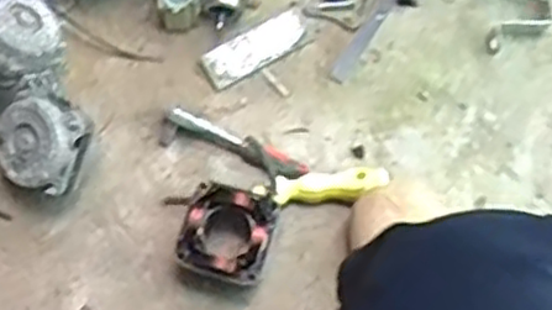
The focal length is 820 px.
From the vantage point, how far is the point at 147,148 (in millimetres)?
788

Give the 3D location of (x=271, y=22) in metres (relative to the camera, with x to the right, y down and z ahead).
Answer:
(-0.005, -0.131, 0.810)

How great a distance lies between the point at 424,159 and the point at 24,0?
0.406 m

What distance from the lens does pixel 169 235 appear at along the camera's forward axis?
0.775 metres

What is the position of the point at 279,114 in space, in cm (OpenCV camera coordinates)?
(0.4, -4.0, 80.1)

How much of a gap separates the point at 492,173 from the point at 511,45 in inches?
5.61

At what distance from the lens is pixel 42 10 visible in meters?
0.763

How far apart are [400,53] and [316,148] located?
131mm

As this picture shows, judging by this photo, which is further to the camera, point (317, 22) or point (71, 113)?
point (317, 22)

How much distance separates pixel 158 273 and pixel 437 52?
0.349 metres

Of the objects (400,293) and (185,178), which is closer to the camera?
(400,293)

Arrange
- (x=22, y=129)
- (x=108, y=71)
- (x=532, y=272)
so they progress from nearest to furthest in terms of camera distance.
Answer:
(x=532, y=272) < (x=22, y=129) < (x=108, y=71)

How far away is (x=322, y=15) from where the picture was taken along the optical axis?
0.830 meters

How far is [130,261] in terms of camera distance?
766 millimetres

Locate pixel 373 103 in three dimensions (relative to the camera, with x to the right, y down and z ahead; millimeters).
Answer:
(96, -51, 807)

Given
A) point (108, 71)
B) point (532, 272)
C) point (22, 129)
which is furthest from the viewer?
point (108, 71)

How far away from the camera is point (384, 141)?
2.619 ft

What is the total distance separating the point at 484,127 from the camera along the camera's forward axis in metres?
0.802

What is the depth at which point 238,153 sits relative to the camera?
788 millimetres

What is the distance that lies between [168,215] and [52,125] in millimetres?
143

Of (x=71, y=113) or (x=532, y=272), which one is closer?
(x=532, y=272)

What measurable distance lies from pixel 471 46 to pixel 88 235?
417mm

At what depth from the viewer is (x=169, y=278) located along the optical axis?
0.763 m
